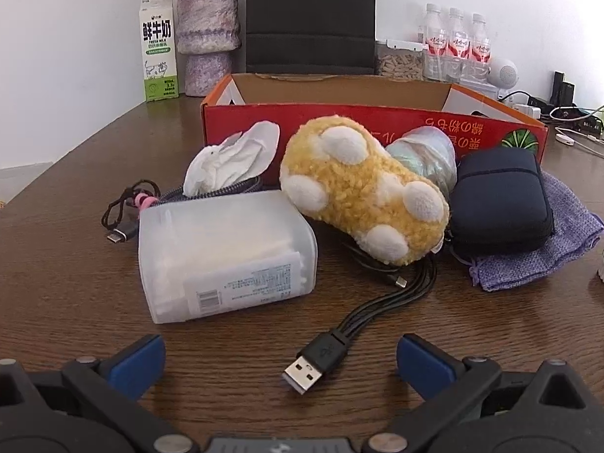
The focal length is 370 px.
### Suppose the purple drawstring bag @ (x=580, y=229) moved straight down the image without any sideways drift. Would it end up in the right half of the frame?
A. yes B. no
A

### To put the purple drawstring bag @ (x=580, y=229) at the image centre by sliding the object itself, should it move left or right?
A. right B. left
B

